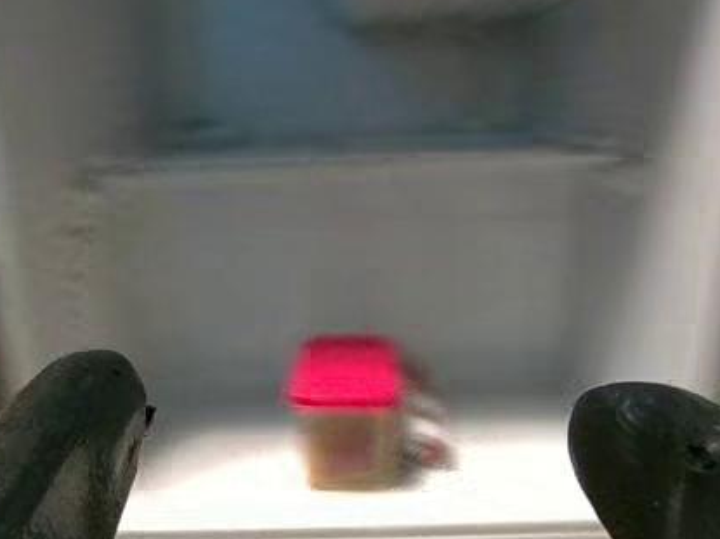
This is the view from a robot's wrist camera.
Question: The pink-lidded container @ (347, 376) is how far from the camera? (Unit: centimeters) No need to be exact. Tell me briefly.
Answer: The pink-lidded container @ (347, 376) lies at roughly 43 cm from the camera.

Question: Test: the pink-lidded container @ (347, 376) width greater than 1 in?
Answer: Yes

